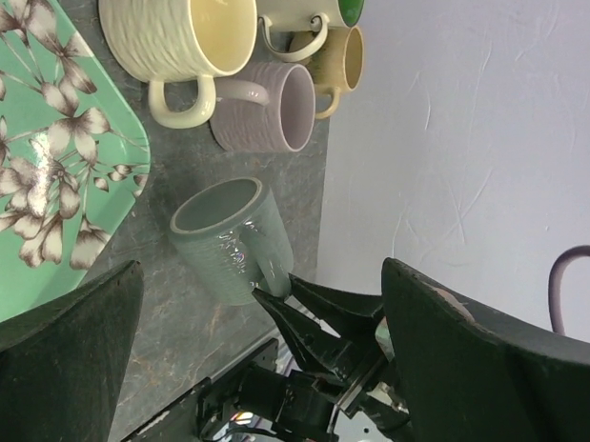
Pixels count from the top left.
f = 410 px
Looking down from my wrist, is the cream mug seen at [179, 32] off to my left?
Yep
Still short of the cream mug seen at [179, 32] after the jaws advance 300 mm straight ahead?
Nope
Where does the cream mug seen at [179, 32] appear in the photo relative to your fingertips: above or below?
Above
